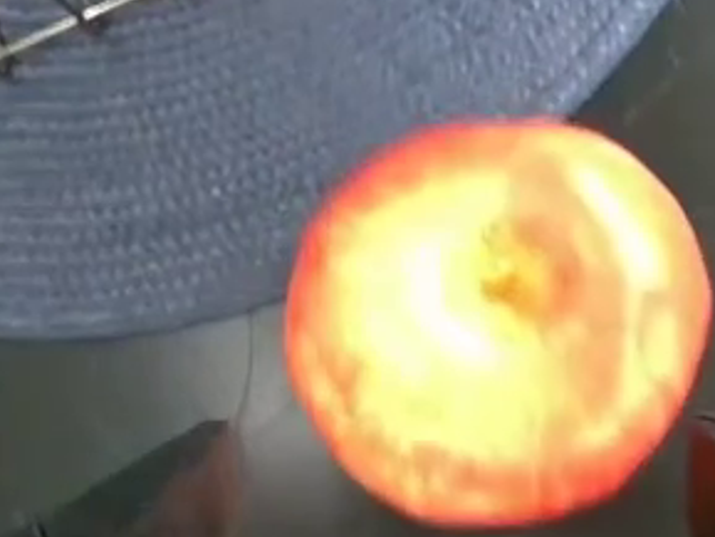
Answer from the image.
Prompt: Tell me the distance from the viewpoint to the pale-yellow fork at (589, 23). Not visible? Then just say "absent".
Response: absent

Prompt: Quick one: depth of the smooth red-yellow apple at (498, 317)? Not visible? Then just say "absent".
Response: 12.0cm

